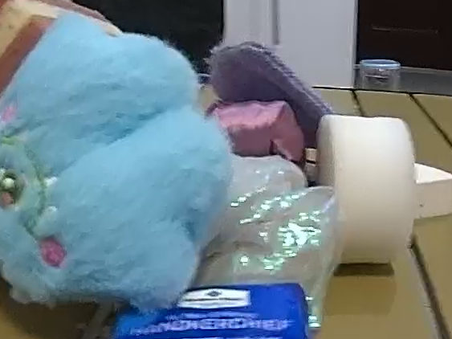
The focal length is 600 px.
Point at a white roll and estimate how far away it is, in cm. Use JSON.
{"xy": [362, 155], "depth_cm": 21.6}
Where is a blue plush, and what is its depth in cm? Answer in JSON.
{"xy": [95, 169], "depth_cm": 16.1}
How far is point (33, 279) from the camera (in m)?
0.169
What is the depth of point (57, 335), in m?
0.199
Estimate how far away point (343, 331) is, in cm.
20.5
